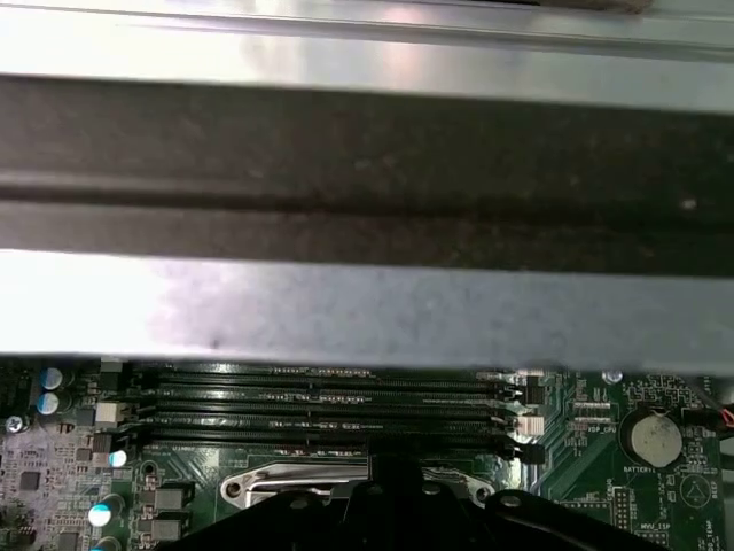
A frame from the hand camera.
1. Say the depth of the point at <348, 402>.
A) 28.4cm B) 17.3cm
B) 17.3cm
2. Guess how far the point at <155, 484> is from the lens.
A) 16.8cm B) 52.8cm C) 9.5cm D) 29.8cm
A) 16.8cm
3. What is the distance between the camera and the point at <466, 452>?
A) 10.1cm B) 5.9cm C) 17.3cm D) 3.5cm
C) 17.3cm
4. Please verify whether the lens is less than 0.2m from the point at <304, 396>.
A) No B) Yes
B) Yes
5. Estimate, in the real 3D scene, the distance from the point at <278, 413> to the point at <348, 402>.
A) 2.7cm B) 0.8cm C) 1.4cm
A) 2.7cm
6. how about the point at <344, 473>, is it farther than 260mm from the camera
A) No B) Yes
A) No
